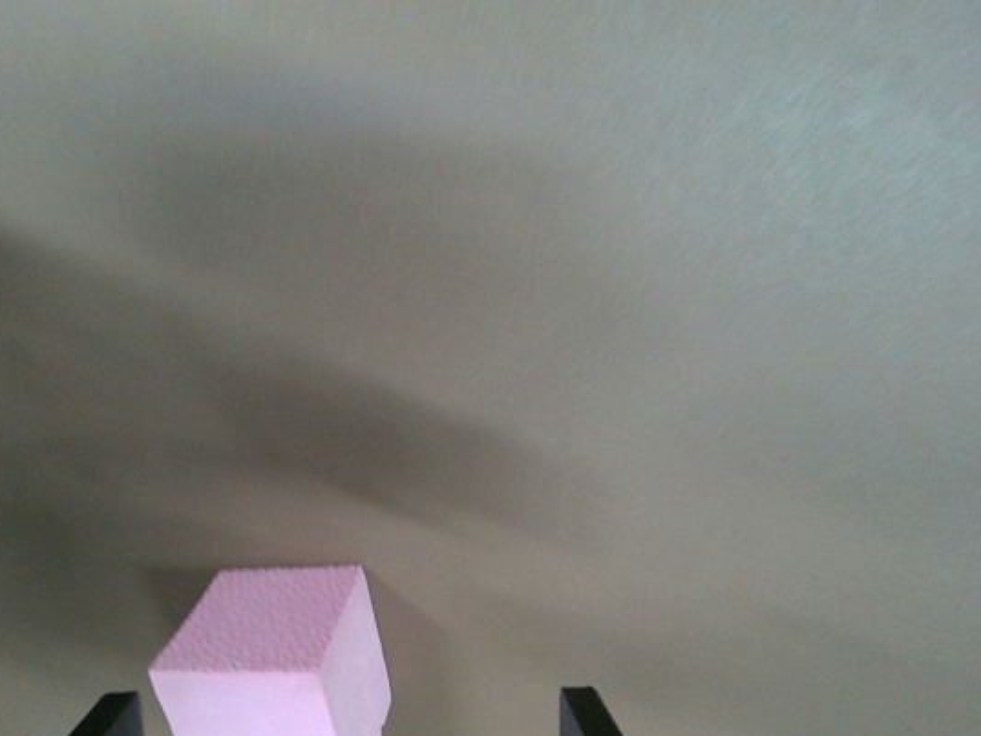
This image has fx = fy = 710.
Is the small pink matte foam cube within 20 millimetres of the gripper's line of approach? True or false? False
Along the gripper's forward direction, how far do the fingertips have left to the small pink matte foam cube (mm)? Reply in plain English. Looking down the gripper's axis, the fingertips are behind the small pink matte foam cube by 53 millimetres.
